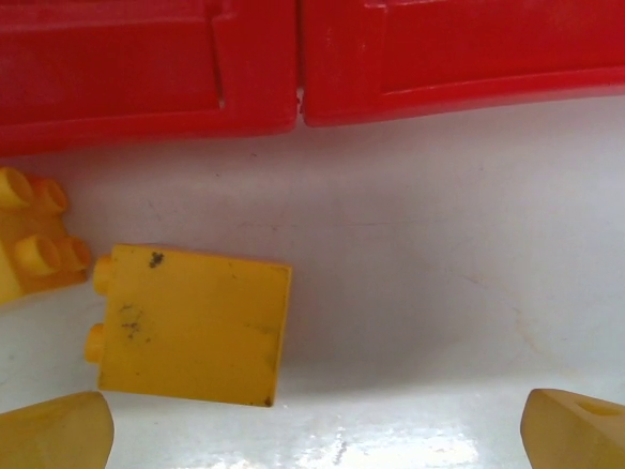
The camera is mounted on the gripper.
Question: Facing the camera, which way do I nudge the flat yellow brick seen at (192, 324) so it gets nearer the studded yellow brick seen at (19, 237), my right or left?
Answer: Right

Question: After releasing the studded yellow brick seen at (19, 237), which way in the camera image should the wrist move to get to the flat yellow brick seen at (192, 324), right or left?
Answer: Right

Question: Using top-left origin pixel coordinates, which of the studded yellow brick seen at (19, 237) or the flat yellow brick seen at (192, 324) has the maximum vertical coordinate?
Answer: The flat yellow brick

